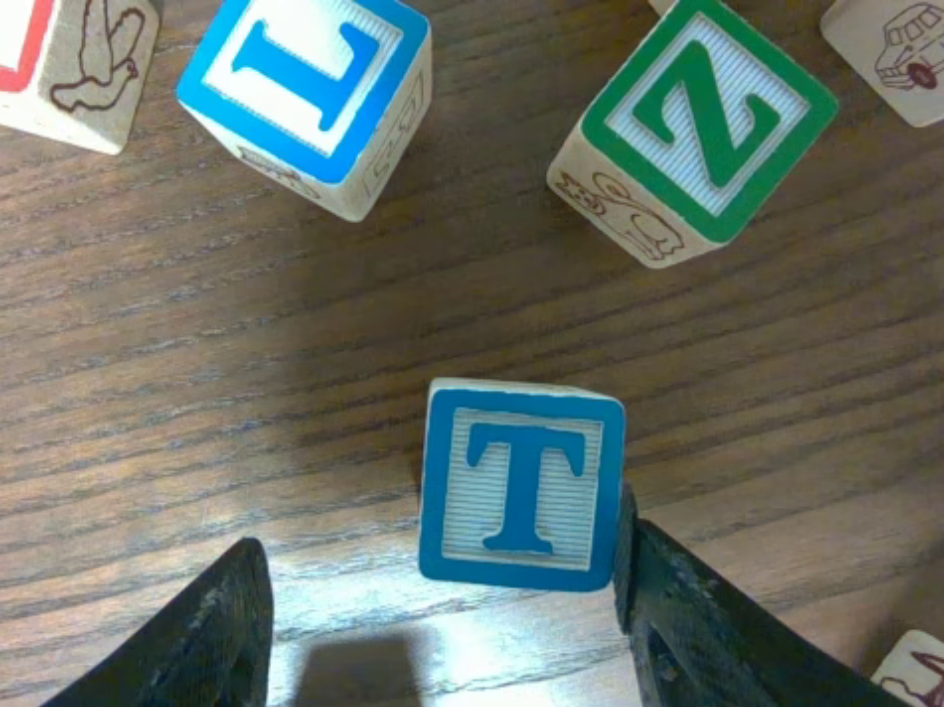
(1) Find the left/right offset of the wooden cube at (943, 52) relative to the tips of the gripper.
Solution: right: 3.5 in
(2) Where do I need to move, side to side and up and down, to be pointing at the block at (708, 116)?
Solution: right: 1.7 in / up: 2.5 in
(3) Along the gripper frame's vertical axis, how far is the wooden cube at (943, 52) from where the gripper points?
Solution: up: 2.9 in
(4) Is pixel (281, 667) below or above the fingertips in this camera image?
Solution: below
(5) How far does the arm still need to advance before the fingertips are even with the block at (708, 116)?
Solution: 1.3 in
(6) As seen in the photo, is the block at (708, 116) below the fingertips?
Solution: no
